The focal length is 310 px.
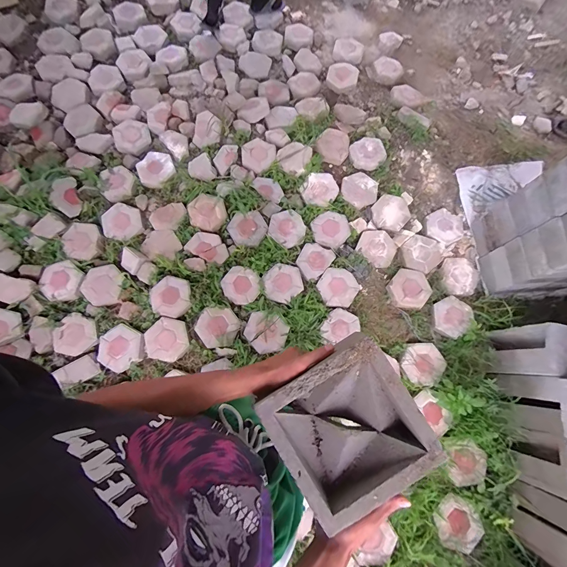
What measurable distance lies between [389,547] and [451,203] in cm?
169.5

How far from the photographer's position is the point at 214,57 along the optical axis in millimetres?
1930

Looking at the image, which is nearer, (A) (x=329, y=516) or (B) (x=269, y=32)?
(A) (x=329, y=516)

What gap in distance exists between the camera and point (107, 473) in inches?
8.73

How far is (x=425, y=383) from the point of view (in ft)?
4.673

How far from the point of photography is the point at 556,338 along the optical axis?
3.857 ft

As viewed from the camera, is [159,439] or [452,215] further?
[452,215]

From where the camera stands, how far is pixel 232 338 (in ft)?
4.833

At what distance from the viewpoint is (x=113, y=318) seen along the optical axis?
1.481 m

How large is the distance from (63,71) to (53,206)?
967 millimetres

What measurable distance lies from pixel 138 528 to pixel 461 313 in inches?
64.29

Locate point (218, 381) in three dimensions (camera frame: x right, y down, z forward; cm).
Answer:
(-9.5, 14.5, 45.0)

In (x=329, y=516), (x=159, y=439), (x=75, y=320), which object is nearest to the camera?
(x=159, y=439)

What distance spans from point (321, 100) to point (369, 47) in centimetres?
56.9

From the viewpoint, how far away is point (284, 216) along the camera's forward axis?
1.660 meters

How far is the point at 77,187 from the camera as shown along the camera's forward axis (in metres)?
1.595

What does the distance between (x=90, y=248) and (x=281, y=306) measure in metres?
1.029

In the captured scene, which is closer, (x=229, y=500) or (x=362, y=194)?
(x=229, y=500)

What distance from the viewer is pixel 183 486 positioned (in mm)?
302

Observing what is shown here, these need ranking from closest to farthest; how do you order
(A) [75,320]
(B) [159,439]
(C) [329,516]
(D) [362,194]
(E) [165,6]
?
1. (B) [159,439]
2. (C) [329,516]
3. (A) [75,320]
4. (D) [362,194]
5. (E) [165,6]

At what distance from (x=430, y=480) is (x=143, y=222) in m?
1.838

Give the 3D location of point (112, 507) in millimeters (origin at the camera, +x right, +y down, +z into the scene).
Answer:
(-115, 150, 204)

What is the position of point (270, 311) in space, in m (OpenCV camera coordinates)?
(-0.063, 0.141, 1.519)
